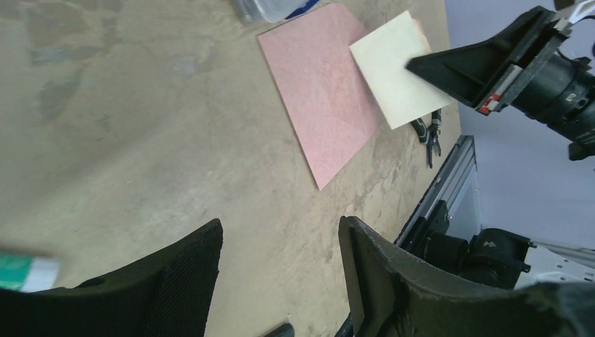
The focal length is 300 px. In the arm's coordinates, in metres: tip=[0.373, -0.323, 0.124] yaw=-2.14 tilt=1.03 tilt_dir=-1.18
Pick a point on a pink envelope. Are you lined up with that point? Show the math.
Pink envelope: pixel (331, 107)
Where the gripper would land, going straight down: (189, 195)
Offset right in the picture ~ 0.161 m
Offset up in the picture ~ 0.083 m
Picture right, in the arm's axes = (cos(yaw), sin(yaw)) = (cos(-2.14), sin(-2.14)) = (-0.539, -0.842)
Picture up, in the arm's axes = (-sin(yaw), cos(yaw)) = (0.842, -0.539)
Move = offset right * picture right + offset up * picture up = 0.161 * (-0.539, -0.842) + 0.083 * (0.842, -0.539) = (-0.017, -0.180) m
New position = tip + move = (0.373, -0.323) + (-0.017, -0.180) = (0.356, -0.503) m
Length of the move = sqrt((-0.017)**2 + (-0.180)**2) = 0.181 m
Lined up (within 0.02 m)? 0.181 >= 0.02, so no
